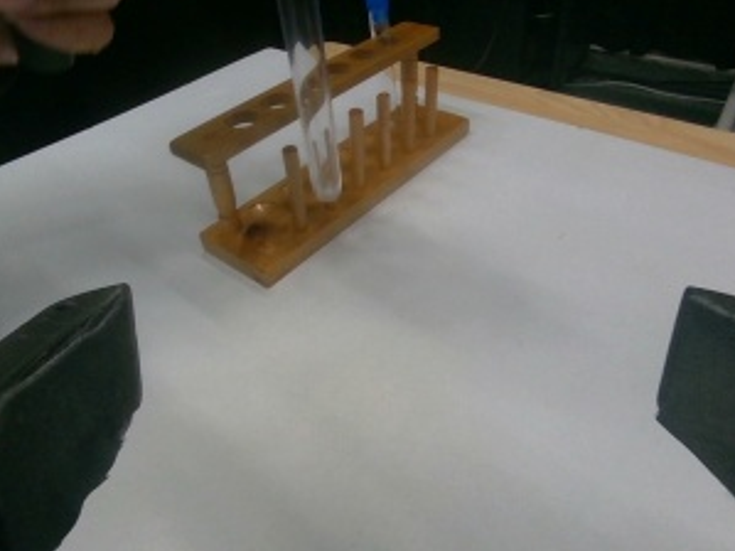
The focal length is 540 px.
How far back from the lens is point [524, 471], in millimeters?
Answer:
About 239 mm
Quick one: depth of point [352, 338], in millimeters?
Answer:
About 302 mm
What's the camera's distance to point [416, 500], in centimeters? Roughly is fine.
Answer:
About 23 cm
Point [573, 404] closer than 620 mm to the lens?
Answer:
Yes
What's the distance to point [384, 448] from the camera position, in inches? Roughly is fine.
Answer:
About 10 in
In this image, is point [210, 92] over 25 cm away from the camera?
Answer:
Yes
